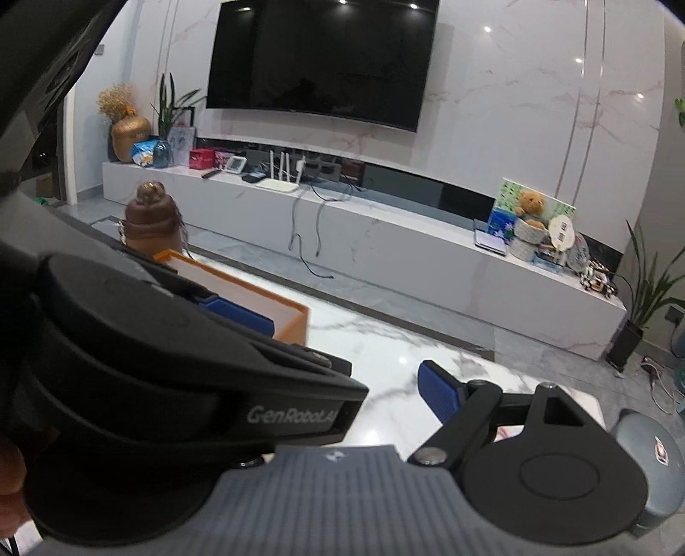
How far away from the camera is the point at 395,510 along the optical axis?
0.131 feet

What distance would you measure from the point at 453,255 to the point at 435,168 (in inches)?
17.09

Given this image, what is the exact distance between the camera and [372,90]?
3.952ft

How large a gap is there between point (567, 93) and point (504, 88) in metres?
0.313

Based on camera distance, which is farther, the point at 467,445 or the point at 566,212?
the point at 566,212

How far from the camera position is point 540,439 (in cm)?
5.6

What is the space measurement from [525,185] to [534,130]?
26.2 cm

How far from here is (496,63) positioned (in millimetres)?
1022

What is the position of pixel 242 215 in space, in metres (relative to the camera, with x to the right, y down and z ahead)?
(-0.479, -0.364, 1.546)

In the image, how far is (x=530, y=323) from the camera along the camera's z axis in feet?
4.012

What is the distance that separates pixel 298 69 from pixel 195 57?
83.7 centimetres

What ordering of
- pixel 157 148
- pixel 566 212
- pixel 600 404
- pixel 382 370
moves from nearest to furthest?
1. pixel 382 370
2. pixel 600 404
3. pixel 566 212
4. pixel 157 148

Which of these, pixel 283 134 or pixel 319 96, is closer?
pixel 319 96

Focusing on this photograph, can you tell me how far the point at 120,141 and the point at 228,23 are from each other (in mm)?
1110

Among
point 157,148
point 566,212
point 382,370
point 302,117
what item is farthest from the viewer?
point 157,148

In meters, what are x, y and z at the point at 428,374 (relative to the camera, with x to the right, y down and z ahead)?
(0.036, 0.034, 0.121)

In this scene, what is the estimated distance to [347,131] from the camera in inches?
56.27

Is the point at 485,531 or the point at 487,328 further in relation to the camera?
the point at 487,328

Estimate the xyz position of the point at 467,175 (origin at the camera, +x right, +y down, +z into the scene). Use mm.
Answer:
(592, -510, 1315)

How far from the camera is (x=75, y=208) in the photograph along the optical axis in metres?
1.800

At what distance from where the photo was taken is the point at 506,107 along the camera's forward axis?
3.613ft

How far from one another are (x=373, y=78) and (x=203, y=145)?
3.875 ft

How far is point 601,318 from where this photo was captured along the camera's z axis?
1.064m
